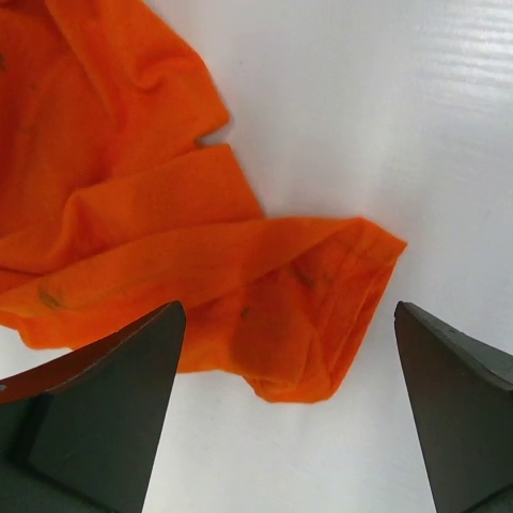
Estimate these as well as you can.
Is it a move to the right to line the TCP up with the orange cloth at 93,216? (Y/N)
N
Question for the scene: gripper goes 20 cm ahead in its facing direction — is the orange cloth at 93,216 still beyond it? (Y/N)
N
